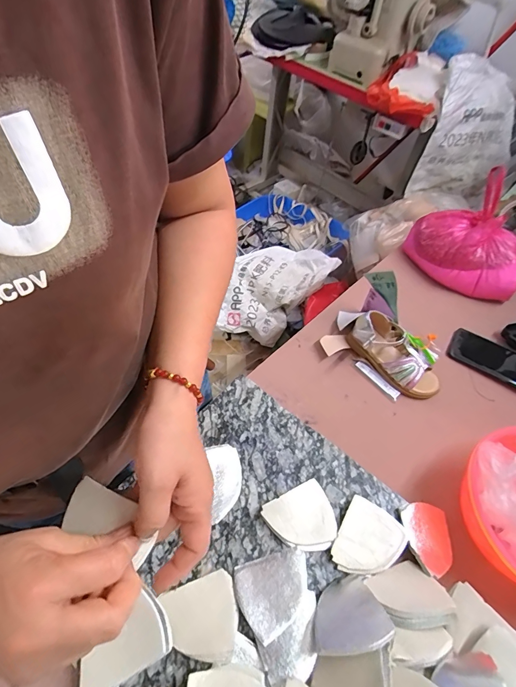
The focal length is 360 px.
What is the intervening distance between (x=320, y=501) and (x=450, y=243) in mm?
539

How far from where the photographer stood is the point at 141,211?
20.7cm

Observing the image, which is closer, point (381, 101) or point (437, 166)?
point (381, 101)

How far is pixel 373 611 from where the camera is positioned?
34.8 centimetres

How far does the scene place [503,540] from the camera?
0.39 m

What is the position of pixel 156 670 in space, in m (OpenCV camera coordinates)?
(-0.097, 0.313, 0.342)

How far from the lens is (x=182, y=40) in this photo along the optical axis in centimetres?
19.7

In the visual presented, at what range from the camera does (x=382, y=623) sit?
333 mm

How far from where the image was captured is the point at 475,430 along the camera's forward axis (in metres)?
0.54

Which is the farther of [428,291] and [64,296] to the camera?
[428,291]

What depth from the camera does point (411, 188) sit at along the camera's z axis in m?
1.29

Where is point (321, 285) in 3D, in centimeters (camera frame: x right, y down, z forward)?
(23.3, -21.4, 130.7)

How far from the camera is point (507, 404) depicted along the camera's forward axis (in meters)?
0.57

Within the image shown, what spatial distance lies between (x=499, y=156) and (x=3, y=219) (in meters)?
1.37

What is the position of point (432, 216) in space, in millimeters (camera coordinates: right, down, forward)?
(348, -255, 713)

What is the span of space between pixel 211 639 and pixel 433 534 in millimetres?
281

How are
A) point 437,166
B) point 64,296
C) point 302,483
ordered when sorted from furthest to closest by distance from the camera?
point 437,166
point 302,483
point 64,296

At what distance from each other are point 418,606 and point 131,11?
1.654 ft

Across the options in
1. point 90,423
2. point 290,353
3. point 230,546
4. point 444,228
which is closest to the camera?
point 90,423

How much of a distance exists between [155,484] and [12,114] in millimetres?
216

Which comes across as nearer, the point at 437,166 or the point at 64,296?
the point at 64,296

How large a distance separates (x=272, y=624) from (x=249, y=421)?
8.87 inches

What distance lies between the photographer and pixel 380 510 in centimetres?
43.9
